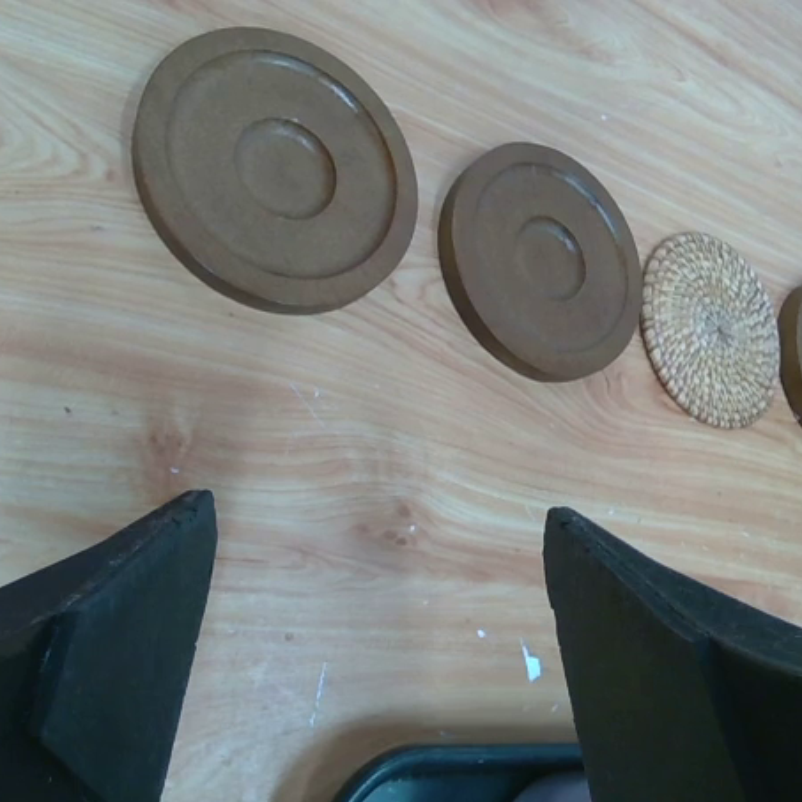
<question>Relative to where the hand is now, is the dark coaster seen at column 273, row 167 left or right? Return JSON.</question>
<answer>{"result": "left"}</answer>
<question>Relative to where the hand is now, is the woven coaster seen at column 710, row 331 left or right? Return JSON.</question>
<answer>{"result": "right"}</answer>
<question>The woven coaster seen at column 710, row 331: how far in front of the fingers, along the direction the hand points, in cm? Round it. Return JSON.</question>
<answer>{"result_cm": 19}</answer>
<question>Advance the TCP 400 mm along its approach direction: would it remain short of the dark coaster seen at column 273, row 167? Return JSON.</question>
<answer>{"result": false}</answer>
